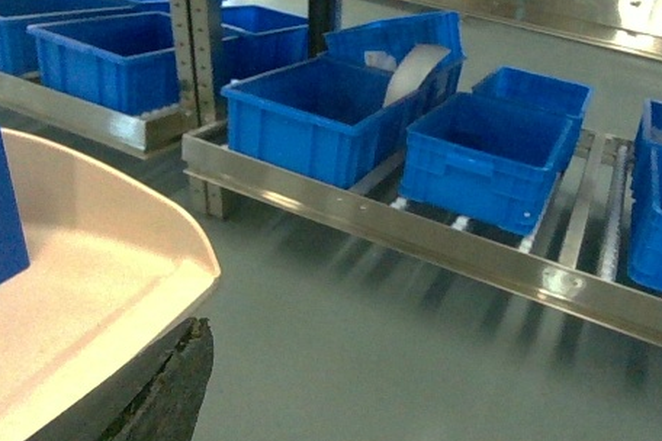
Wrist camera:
Relative to my fingertips, how far to the side is the tray? In mm, please. No need to be exact. Number only. Count right as positive. -150
Is the tray still farther away than 300 millimetres along the line the tool tip is pointing? Return a boolean. False
